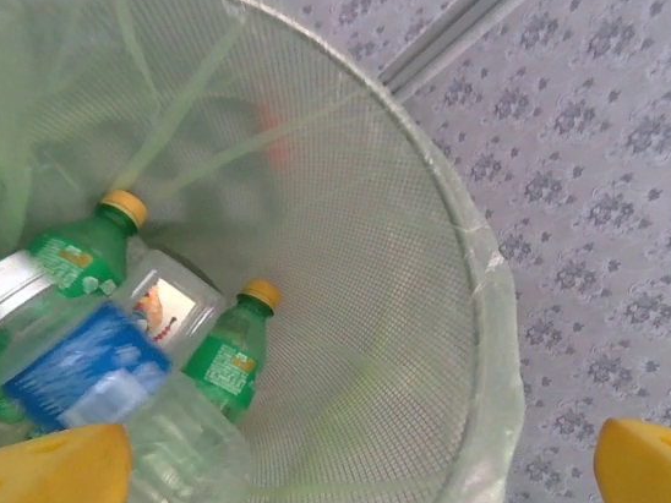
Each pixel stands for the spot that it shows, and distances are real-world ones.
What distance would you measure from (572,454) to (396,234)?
0.468 meters

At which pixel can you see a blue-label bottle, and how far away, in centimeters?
[85, 372], 22.1 centimeters

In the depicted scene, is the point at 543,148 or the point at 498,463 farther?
the point at 543,148

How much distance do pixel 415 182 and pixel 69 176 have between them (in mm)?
209

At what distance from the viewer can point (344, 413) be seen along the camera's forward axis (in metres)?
0.299

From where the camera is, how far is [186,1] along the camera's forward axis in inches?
8.52

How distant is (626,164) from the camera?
504 mm

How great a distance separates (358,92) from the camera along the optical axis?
0.261 m

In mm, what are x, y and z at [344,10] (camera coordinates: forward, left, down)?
(583, -11, -289)

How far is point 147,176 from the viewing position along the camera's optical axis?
33.7 centimetres

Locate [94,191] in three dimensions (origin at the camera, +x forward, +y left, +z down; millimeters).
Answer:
(327, 161, -40)

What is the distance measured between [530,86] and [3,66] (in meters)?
0.556

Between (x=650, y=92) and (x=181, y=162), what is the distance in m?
0.464

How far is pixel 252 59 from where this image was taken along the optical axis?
0.834 ft

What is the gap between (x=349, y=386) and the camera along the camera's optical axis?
1.012 ft

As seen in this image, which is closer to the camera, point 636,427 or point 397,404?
point 636,427

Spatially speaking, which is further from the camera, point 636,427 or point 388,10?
point 388,10

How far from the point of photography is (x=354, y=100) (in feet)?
0.868
